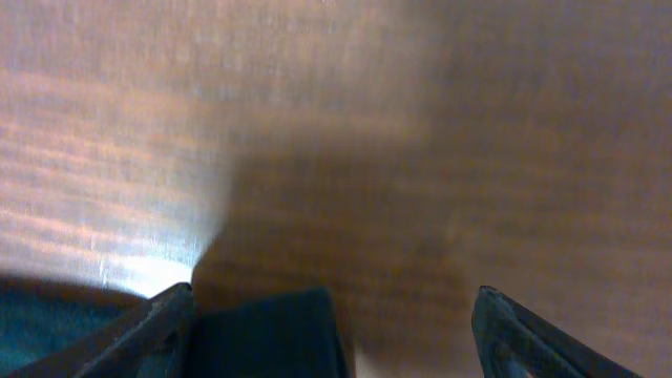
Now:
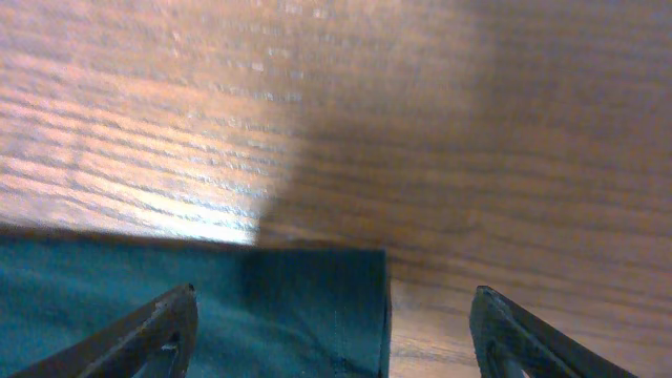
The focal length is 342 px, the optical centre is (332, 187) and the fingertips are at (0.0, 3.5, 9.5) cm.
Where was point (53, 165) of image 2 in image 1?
out of view
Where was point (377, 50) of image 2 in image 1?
[331, 35]
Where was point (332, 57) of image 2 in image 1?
[276, 42]
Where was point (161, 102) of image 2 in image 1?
[61, 102]
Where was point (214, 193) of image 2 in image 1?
[132, 217]
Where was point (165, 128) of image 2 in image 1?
[65, 136]
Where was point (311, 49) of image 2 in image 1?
[251, 35]
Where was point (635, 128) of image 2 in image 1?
[632, 123]
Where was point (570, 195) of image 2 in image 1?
[561, 204]
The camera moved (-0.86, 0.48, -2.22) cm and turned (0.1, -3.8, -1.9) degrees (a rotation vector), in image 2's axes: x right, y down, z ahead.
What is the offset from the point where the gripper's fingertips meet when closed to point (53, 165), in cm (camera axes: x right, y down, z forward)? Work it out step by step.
In image 1: out of view, so can't triangulate
Estimated depth ≈ 12.6 cm
Right of the camera ≈ -10.5 cm
Down from the camera ≈ -0.8 cm
From the fingertips = (right, down, depth) - fingertips = (-10.5, -0.8, 12.6) - (0.0, 3.5, 9.5) = (-10.5, -4.3, 3.1) cm
Between the fingers? no
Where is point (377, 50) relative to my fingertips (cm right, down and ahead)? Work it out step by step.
In image 1: (331, 35)
Lens distortion: small
Without the rotation = (331, 35) rotated by (-0.1, 3.8, 1.9) degrees = (359, 36)
Parallax in x = 359 - 377 = -18 px
Pixels from centre = 359 - 332 = 27 px
Depth = (focal length · move right - pixels from centre · move ahead) / parallax = (342 · (-0.86) - 27 · (-2.22)) / (-18) = (-294.12 - (-59.94)) / (-18) = -234.18 / (-18) = 13.0 cm
Right of the camera = (x - centre x) · depth / focal length = (377 - 332) · 13.0 / 342 = 1.7 cm
Down from the camera = (y - centre y) · depth / focal length = (50 - 187) · 13.0 / 342 = -5.2 cm
From the fingertips = (right, down, depth) - fingertips = (1.7, -5.2, 13.0) - (0.0, 3.5, 9.5) = (1.7, -8.7, 3.5) cm
Between the fingers? no
